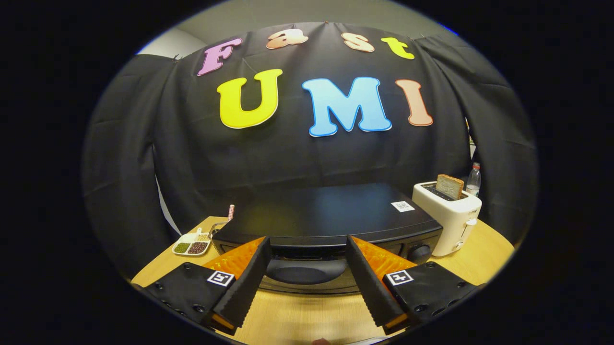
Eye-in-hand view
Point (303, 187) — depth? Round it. Around 65 cm.
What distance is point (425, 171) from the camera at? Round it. I'd say 64 cm.
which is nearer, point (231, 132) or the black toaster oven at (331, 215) The black toaster oven at (331, 215), it seems.
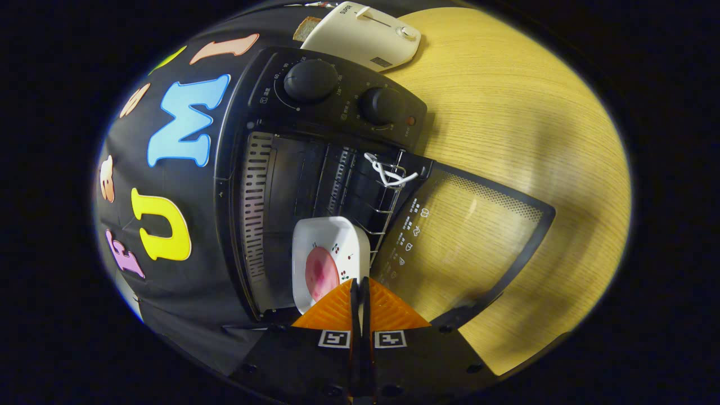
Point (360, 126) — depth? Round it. Around 13 cm.
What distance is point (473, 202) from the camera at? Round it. I'd say 14 cm.
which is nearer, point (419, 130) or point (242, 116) Point (242, 116), it seems.
